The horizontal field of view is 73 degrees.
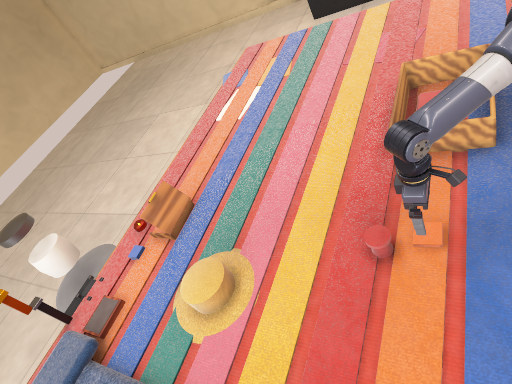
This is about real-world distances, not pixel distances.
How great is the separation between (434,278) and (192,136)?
1426 millimetres

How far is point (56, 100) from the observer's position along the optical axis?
6.697 meters

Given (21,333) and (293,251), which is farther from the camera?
(21,333)

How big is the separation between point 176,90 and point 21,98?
3.442 meters

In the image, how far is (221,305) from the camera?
1.054 metres

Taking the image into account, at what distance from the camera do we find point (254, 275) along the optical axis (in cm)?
109.0

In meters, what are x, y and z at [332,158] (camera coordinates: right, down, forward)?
(0.283, -0.124, 1.279)

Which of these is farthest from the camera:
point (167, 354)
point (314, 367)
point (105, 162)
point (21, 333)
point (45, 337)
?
point (105, 162)

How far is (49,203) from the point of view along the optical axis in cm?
418.3

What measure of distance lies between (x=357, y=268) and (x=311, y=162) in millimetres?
506

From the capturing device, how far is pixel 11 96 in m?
6.064

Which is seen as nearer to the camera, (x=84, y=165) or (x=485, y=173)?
(x=485, y=173)

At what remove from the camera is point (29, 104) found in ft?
20.668

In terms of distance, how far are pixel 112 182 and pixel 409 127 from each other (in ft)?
11.889

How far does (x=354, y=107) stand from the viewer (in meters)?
1.420

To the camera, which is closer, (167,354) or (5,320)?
(167,354)

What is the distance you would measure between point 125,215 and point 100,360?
7.162ft

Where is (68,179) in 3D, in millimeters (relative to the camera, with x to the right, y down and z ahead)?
(-2390, -159, 4410)

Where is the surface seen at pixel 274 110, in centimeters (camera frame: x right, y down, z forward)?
(9.1, -39.9, 169.4)

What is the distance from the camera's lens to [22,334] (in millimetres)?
2722

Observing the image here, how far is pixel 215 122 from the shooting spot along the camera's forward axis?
1.913 m

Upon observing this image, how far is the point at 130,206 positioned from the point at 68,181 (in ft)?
5.393

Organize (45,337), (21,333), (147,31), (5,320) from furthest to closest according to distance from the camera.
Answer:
(147,31) → (5,320) → (21,333) → (45,337)
